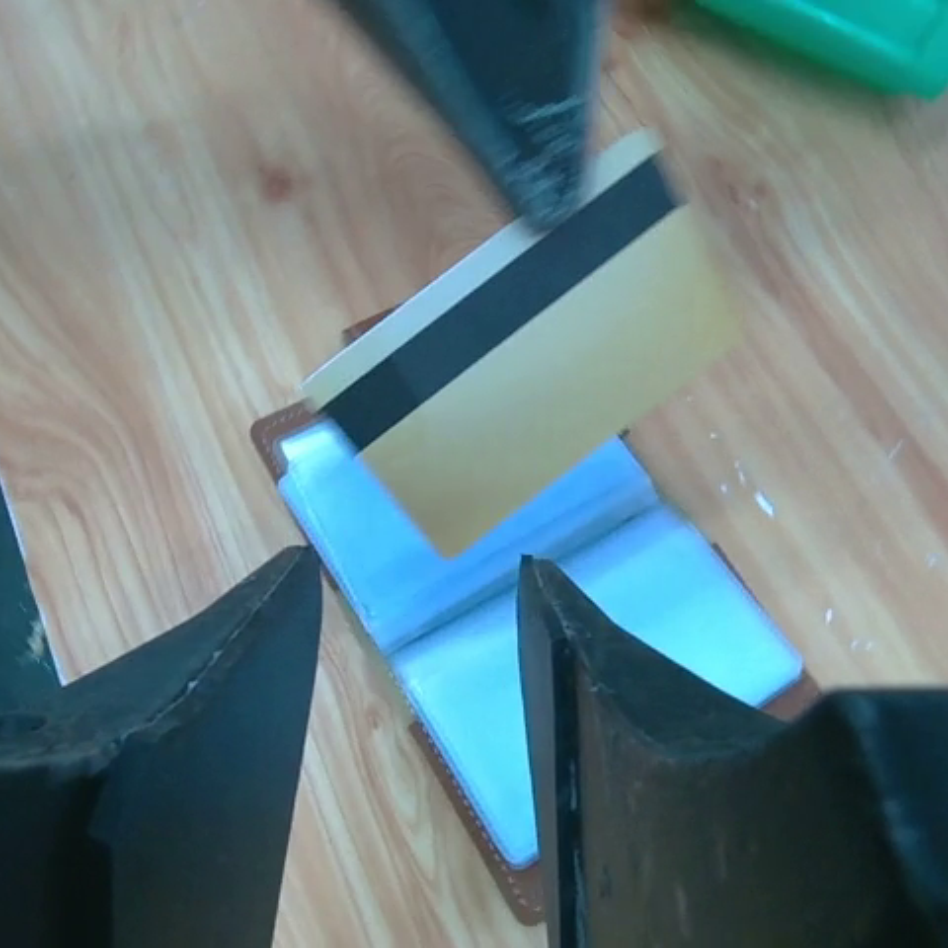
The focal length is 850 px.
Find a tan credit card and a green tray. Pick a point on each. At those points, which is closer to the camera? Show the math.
Tan credit card: pixel (571, 324), depth ≈ 17.0 cm
Green tray: pixel (891, 40), depth ≈ 29.8 cm
Comparison: 17.0 < 29.8
Closer to the camera: tan credit card
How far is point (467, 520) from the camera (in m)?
0.181
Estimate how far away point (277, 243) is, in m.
0.291
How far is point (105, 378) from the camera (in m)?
0.266
